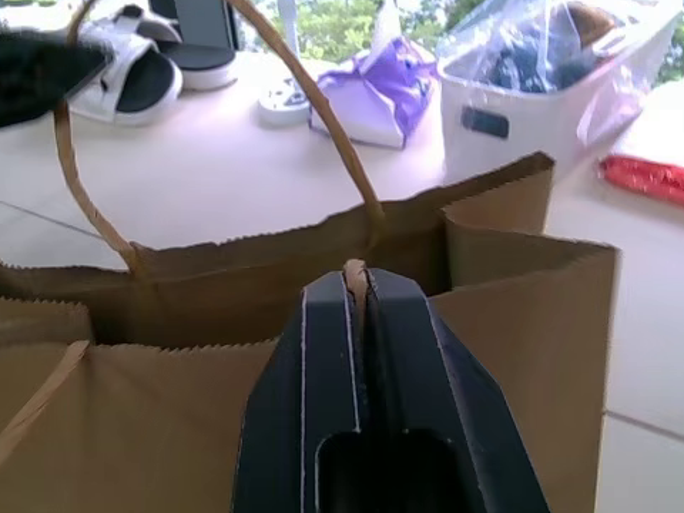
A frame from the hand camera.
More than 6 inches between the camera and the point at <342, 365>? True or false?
False.
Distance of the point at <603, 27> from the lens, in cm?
Approximately 43.4 centimetres.
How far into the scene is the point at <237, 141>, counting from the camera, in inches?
Approximately 21.5 inches.
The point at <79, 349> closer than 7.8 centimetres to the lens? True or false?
False.
